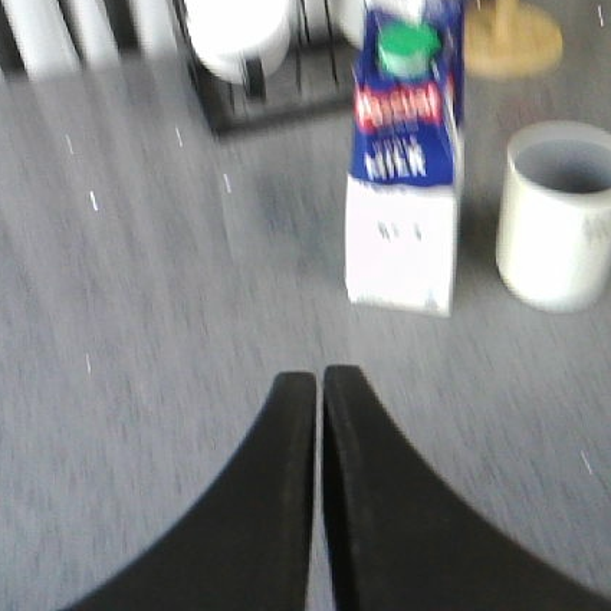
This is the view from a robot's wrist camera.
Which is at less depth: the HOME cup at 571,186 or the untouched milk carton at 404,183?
the untouched milk carton

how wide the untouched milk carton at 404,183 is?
~0.067 m

